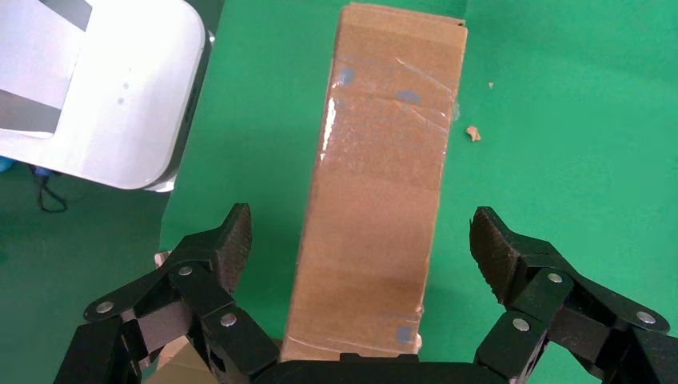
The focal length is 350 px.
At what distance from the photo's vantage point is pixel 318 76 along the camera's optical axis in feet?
1.325

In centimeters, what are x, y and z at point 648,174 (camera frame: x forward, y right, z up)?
(37.8, 33.7, 2.4)

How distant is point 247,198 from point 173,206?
8.7 cm

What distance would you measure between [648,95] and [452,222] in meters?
0.258

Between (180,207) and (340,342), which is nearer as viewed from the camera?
(340,342)

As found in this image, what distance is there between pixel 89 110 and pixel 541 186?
738 millimetres

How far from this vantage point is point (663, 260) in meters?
0.373

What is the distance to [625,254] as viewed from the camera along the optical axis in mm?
375

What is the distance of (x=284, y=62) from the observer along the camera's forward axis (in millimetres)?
407

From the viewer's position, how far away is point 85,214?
921 mm

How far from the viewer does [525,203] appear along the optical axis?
1.258ft

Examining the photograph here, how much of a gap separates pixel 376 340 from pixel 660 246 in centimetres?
41.2

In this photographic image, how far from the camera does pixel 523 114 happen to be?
38.9cm

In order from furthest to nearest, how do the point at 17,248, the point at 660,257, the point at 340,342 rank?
the point at 17,248, the point at 660,257, the point at 340,342

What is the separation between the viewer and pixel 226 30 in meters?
0.414

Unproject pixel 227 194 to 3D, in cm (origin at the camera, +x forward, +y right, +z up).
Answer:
(40.3, -13.2, 0.2)

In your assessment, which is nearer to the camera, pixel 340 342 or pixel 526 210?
pixel 340 342
